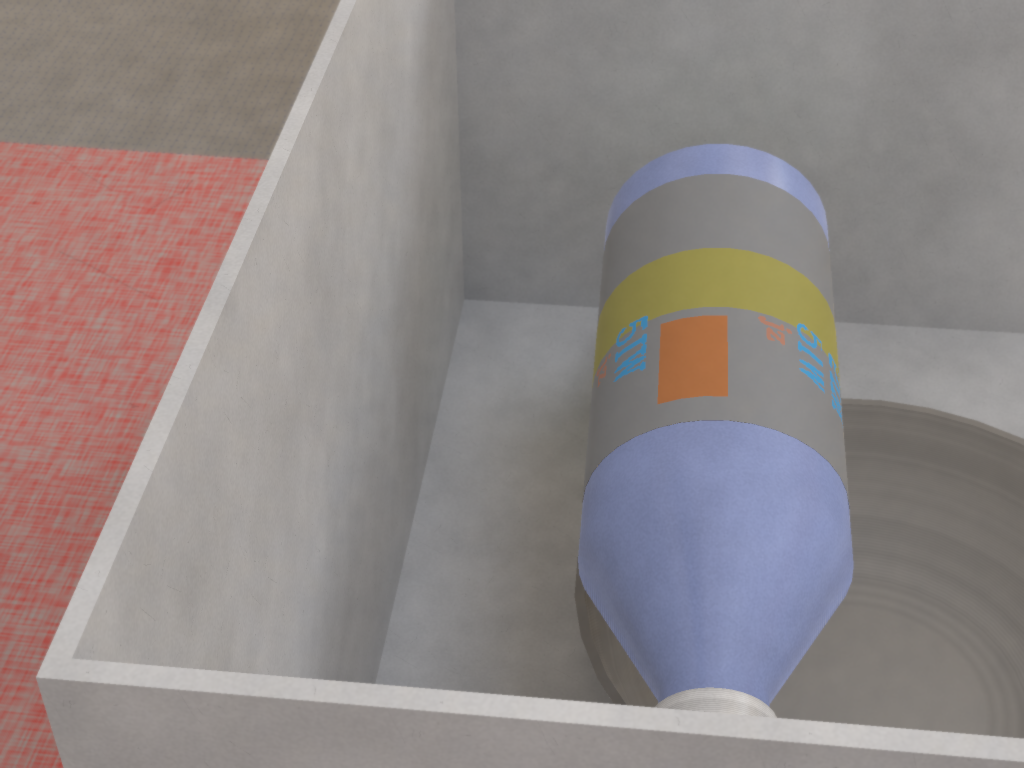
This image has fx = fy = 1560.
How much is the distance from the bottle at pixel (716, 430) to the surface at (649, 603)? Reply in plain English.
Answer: It comes to 4.6 centimeters.
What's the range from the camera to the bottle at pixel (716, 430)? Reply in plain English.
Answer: Somewhere near 38.2 centimeters.
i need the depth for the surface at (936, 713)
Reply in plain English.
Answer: Looks like 49.2 centimeters.
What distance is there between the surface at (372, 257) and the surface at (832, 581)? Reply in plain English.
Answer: approx 16.4 centimeters
